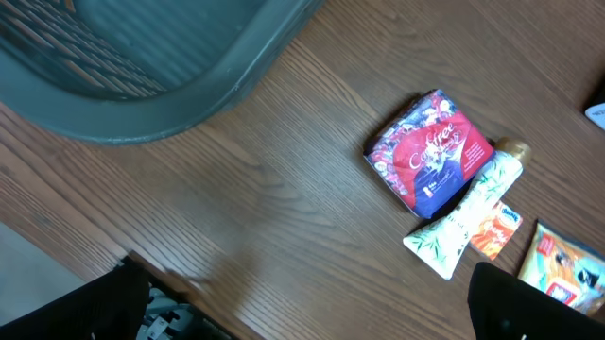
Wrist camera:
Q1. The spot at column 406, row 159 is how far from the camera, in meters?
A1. 0.375 meters or so.

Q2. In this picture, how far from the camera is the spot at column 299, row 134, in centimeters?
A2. Roughly 41.9 centimeters from the viewpoint.

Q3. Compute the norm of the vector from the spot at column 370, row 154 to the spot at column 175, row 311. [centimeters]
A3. Close to 31.6 centimeters.

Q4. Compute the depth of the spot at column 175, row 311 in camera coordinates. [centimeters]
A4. 38.7 centimeters.

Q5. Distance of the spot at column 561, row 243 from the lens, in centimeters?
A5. 47.1 centimeters.

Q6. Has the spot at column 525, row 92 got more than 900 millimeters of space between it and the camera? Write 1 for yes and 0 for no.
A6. 0

